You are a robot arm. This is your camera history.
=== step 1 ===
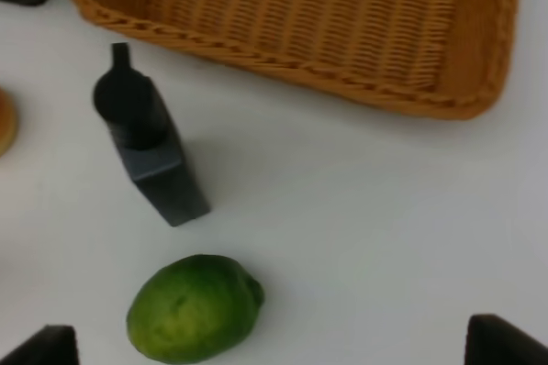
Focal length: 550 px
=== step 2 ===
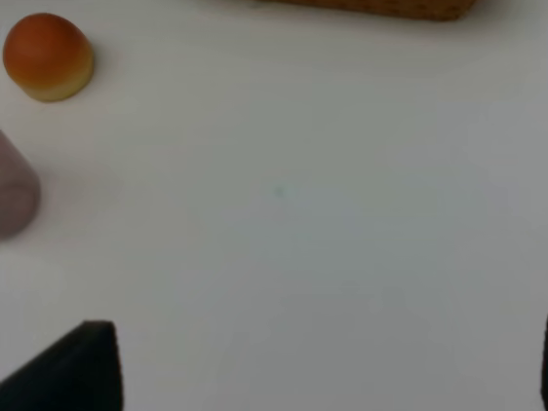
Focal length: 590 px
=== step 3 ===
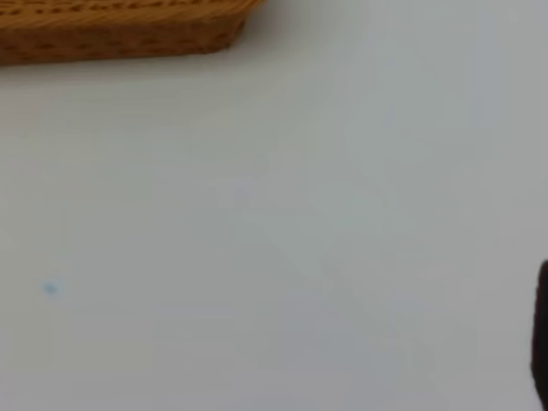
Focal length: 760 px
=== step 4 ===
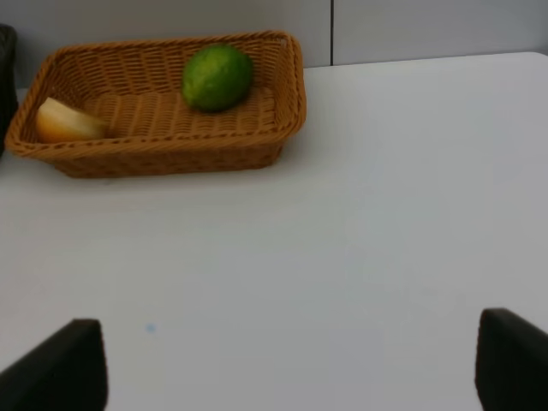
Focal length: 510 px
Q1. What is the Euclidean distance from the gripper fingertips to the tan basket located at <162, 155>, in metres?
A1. 0.415

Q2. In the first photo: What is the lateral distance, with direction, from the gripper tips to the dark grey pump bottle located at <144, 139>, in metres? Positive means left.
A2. +0.060

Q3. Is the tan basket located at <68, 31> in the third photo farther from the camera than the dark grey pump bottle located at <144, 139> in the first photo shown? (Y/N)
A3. Y.

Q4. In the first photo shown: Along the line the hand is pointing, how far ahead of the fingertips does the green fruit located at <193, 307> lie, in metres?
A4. 0.177

